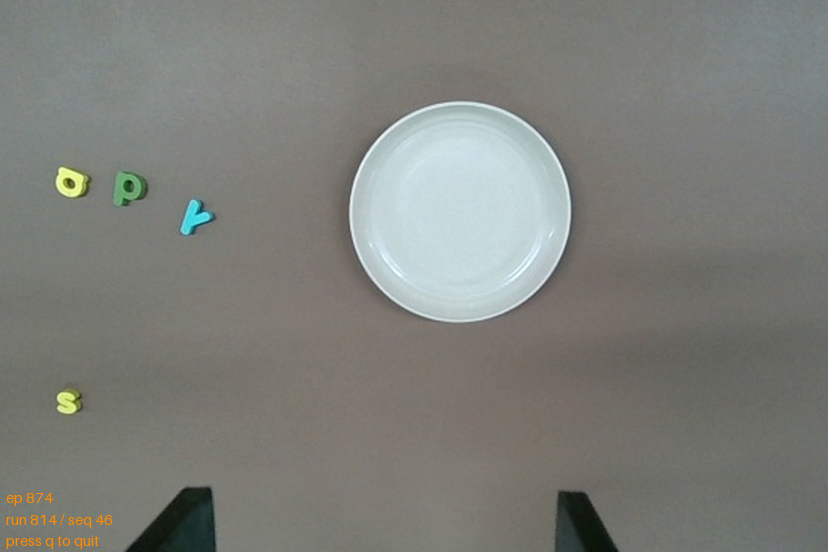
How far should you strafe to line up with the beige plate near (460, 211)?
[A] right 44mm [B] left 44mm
[A] right 44mm

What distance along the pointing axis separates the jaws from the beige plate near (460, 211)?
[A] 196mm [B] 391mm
[B] 391mm

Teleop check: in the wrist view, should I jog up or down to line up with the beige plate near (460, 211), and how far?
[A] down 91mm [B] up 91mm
[B] up 91mm

